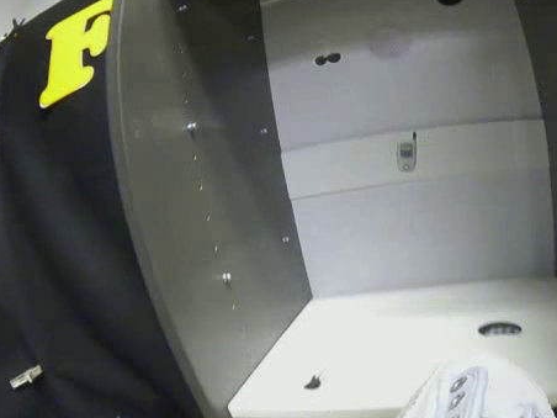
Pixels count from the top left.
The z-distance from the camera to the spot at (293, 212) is 557 mm.
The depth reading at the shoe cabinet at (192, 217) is 340 mm.
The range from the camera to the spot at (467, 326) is 349 mm.
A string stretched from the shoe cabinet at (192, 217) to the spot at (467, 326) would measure 286 mm.
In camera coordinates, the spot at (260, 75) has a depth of 520 mm.
